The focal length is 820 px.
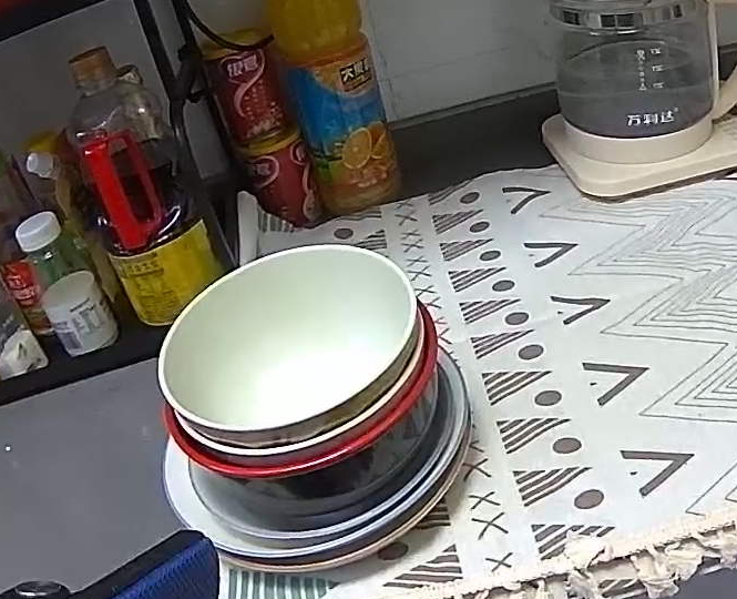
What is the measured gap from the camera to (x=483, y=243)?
0.69 meters

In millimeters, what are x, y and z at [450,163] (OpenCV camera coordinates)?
(78, -133, 795)

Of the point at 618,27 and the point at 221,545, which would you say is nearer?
the point at 221,545

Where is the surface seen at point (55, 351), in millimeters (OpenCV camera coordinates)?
(-287, 44, 716)

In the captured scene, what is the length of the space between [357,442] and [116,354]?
1.162ft

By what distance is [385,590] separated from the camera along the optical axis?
43.8cm

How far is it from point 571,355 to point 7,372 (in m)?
0.48

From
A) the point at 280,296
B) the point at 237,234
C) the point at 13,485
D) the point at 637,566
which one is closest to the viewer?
the point at 637,566

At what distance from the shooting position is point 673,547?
0.43 meters

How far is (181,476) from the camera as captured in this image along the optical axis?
1.636 feet

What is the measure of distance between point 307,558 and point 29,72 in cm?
55.1

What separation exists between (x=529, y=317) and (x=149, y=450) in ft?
0.98

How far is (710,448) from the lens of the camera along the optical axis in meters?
0.46

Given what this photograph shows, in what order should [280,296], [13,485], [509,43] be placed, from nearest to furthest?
[280,296] → [13,485] → [509,43]

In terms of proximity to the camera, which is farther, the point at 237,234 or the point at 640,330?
the point at 237,234

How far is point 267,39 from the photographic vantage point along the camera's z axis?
2.344ft

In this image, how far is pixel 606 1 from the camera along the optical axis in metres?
0.61

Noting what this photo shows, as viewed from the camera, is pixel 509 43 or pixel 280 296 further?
pixel 509 43

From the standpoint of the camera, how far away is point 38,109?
750mm

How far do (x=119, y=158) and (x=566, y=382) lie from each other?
1.222 ft

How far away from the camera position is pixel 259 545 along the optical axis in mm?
448

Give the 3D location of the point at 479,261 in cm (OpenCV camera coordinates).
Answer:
(9.0, -3.1, 66.8)

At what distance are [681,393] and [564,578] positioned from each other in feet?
0.49
